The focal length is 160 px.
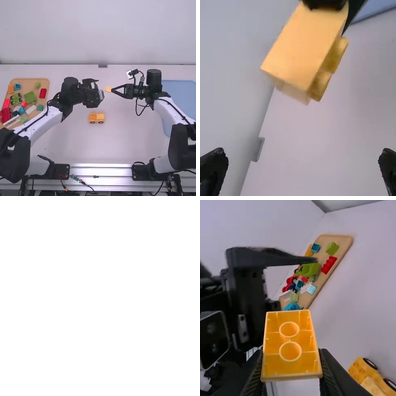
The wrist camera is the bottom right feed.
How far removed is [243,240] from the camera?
0.77 m

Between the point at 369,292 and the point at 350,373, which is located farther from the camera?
the point at 369,292

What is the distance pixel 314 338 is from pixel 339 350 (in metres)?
0.31

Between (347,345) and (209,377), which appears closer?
(347,345)

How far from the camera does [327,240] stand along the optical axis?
0.66 meters

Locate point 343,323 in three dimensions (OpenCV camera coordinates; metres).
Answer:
(0.113, 0.065, 0.406)

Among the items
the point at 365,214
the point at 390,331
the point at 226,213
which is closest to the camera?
the point at 390,331

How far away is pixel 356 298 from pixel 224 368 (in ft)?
1.32

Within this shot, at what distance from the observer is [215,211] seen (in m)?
0.69

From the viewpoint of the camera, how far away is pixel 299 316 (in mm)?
114

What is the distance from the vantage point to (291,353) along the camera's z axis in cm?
9.7

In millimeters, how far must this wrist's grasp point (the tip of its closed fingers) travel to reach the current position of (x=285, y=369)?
9

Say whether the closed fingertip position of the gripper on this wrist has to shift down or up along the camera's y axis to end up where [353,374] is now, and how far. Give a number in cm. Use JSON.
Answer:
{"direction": "down", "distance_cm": 10.7}

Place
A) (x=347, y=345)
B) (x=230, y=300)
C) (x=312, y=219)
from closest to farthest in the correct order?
(x=230, y=300), (x=347, y=345), (x=312, y=219)

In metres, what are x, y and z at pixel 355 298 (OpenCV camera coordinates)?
(0.145, 0.002, 0.411)

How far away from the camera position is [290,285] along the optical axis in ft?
2.32

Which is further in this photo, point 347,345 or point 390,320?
point 347,345

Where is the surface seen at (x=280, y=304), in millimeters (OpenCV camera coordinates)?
(-25, 9, 221)

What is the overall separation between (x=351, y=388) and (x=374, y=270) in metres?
0.40

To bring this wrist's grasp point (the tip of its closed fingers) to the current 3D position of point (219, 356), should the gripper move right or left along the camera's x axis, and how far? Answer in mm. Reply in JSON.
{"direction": "left", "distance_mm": 67}

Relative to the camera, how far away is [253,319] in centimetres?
18.7

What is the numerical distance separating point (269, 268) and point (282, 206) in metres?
0.30

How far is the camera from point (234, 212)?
0.71 m

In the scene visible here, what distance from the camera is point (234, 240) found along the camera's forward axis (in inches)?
29.61

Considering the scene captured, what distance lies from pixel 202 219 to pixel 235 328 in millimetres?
716

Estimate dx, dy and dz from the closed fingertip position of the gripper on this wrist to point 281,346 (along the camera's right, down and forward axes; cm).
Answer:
(-0.7, -0.7, -0.2)

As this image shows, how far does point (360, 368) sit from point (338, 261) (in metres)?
0.35
